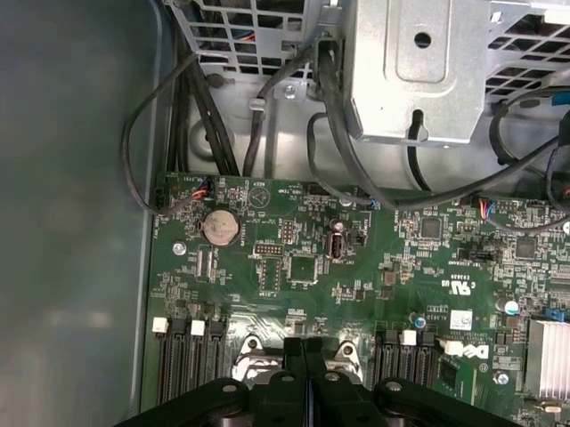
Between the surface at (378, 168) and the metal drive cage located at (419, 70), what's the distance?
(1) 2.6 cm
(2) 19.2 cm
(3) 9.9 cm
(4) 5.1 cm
3
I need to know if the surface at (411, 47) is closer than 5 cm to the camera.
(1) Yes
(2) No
2
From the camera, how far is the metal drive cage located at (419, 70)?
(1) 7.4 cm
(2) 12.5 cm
2
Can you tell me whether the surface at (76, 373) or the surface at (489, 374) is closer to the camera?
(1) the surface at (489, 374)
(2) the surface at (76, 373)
2
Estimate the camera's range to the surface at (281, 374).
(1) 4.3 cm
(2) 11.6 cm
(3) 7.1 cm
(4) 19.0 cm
2
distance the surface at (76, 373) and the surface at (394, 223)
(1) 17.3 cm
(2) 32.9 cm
1
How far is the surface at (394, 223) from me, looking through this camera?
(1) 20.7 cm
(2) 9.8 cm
1
